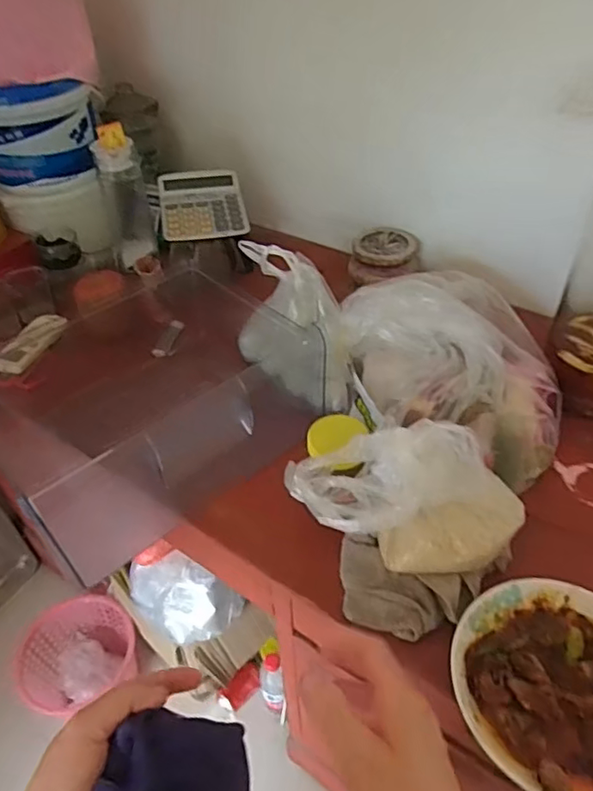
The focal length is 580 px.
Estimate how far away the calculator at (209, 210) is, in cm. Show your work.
Edges: (160, 210), (246, 210)
Physical span ~ 16.3 cm
Span in the image = 246 - 160 = 86 px
Distance = focal length * physical span / span in the image = 580 * 16.3 / 86 = 109.9 cm
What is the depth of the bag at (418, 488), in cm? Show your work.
Edges: (289, 495), (515, 495)
Physical span ~ 22.8 cm
Span in the image = 515 - 289 = 226 px
Distance = focal length * physical span / span in the image = 580 * 22.8 / 226 = 58.5 cm
